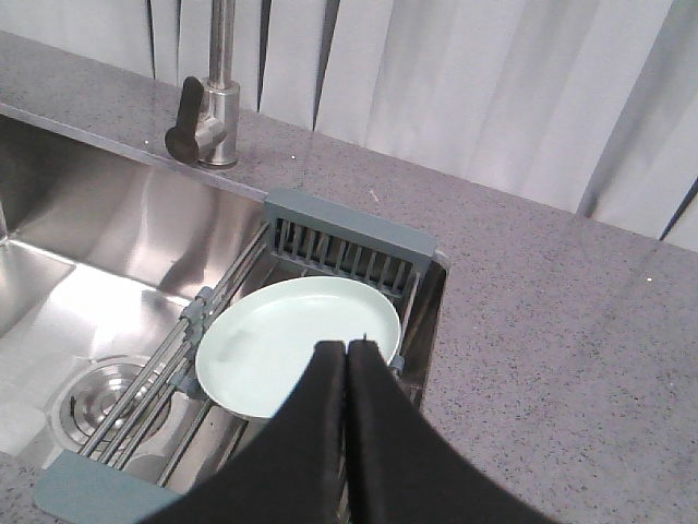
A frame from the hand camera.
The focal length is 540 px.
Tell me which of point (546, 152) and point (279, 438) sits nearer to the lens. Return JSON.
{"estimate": "point (279, 438)"}

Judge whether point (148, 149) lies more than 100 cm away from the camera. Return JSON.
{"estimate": false}

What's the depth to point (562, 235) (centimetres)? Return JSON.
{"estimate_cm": 64.9}

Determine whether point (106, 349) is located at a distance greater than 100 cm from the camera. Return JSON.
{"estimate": false}

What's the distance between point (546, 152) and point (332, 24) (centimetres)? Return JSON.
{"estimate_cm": 30.2}

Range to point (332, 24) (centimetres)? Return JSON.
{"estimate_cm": 65.5}

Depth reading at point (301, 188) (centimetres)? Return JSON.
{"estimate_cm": 62.6}

